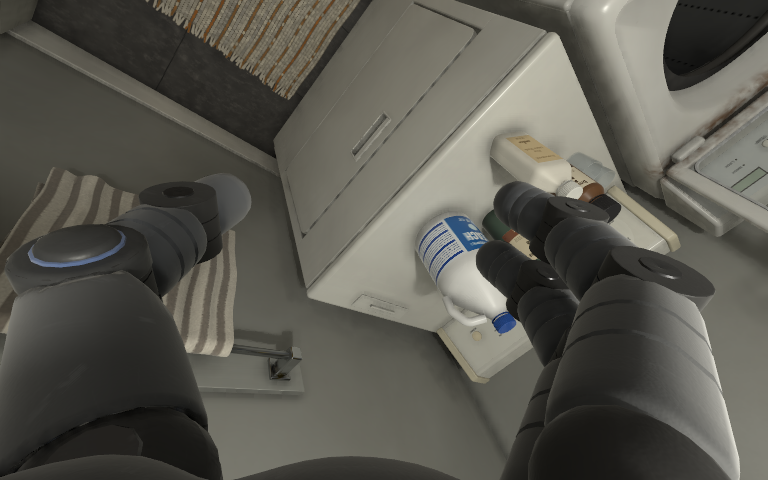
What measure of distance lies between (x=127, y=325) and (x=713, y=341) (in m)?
1.232

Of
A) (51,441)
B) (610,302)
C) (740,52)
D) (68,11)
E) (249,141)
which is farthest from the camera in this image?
(249,141)

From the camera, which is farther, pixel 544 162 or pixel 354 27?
pixel 354 27

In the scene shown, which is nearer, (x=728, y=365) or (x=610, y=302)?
(x=610, y=302)

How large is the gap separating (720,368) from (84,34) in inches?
80.34

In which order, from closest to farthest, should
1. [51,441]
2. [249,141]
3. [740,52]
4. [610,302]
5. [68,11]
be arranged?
[51,441] < [610,302] < [740,52] < [68,11] < [249,141]

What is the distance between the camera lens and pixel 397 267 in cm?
84.8

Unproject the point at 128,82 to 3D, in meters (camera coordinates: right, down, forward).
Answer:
(-0.849, -0.523, 1.089)

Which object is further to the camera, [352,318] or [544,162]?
[352,318]

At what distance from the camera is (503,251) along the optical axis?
152 mm

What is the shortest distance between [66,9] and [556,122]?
4.623ft

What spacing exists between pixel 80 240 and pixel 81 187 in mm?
706

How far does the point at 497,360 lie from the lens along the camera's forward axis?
1051 mm

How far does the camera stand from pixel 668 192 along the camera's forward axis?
2.883 ft

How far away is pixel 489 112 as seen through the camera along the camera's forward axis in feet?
2.057

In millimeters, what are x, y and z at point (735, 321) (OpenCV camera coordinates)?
(902, 209, 841)

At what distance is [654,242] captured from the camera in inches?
34.41

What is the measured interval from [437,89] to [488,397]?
1.048 m

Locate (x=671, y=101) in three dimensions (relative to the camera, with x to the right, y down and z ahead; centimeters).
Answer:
(63.5, -30.6, 72.4)

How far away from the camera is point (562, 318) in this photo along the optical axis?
113mm

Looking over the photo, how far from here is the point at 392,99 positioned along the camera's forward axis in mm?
858

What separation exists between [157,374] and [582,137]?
0.900m

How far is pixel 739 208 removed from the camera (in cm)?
71.5
